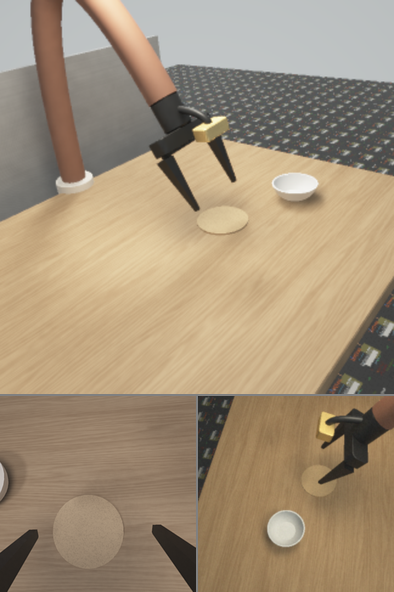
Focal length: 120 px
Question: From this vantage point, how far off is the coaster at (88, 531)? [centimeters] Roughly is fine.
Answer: About 18 centimetres.

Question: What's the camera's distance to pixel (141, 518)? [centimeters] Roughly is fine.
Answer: 18 centimetres from the camera.

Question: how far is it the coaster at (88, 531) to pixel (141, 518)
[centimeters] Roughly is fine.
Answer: Close to 8 centimetres.

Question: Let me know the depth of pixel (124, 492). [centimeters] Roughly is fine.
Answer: Approximately 19 centimetres.

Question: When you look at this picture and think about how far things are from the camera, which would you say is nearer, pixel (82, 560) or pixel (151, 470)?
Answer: Closer: pixel (82, 560)

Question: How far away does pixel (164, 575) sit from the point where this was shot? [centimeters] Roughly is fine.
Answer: It's roughly 17 centimetres from the lens.

